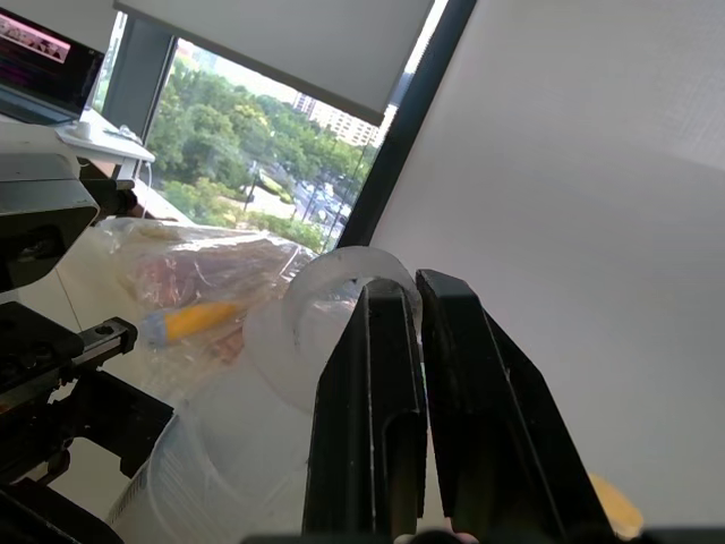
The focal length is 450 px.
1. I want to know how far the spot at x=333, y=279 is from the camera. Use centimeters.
10
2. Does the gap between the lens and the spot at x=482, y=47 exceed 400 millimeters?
Yes
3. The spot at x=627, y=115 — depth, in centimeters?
56
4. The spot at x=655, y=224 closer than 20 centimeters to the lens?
No
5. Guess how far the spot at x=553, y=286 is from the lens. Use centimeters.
61
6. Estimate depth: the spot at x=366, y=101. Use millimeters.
898
